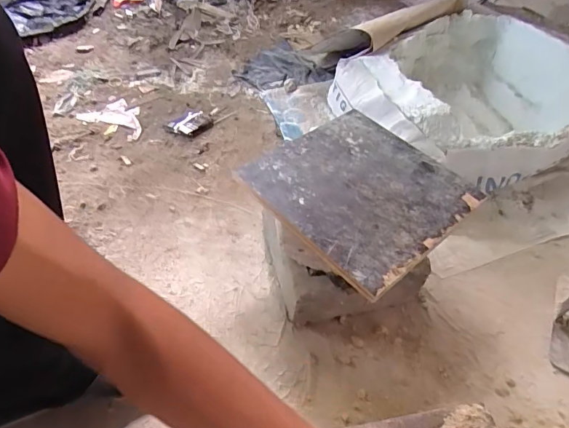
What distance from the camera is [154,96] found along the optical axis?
921 mm

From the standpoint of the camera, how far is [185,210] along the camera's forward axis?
28.48 inches

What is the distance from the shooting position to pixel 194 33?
106.2 centimetres

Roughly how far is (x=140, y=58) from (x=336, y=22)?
0.55 meters

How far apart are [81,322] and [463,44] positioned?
1.00 metres

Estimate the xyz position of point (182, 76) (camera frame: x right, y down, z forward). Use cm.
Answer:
(-24.0, -32.2, 97.0)

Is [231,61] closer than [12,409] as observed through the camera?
No

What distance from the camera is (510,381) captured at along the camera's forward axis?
555mm

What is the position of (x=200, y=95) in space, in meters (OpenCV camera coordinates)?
(-0.190, -0.268, 0.935)

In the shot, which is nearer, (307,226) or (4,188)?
(4,188)

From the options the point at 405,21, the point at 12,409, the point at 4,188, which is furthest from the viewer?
the point at 405,21

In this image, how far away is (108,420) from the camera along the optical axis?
1.670 ft

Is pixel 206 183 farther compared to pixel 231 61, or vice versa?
pixel 231 61

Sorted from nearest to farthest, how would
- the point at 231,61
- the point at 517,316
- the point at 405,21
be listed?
the point at 517,316, the point at 405,21, the point at 231,61

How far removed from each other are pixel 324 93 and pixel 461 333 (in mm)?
590

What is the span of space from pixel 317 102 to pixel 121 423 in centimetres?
69.8

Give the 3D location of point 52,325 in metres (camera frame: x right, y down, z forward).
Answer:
(-0.154, 0.074, 0.274)

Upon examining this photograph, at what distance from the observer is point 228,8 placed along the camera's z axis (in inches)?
44.17

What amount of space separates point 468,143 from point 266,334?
477mm

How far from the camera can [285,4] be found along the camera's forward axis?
3.885ft

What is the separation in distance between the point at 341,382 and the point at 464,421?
172mm

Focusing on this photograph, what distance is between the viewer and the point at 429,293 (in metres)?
0.64

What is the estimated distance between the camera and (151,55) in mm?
1008
